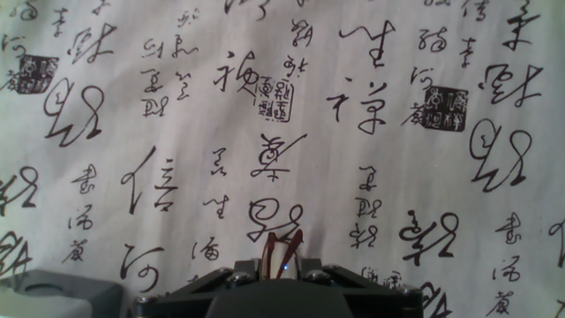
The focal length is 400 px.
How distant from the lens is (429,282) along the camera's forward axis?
0.277 metres

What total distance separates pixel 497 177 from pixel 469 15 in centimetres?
11.6

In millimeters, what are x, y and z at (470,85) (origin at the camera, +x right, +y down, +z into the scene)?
(130, -49, 283)

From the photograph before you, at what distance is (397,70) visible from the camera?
28.6 centimetres

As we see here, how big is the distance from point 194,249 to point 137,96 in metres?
0.118

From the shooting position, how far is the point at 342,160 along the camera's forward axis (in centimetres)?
28.4

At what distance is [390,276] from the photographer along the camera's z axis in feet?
0.914

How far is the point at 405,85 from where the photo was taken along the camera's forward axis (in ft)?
0.934

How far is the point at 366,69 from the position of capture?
287 mm

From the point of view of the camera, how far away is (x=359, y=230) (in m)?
0.281

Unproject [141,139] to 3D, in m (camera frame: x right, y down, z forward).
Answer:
(-0.104, -0.012, 0.290)

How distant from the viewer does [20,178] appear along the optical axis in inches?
11.50

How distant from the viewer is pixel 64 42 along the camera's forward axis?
0.295 metres

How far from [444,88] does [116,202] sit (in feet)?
0.815

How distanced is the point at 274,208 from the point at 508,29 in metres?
0.209

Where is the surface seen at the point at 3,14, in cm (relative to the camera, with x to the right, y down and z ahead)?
(-21.1, -10.5, 29.7)

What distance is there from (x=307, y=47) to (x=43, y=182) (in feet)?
0.707

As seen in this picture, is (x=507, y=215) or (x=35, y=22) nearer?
(x=507, y=215)

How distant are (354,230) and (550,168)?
0.465 feet
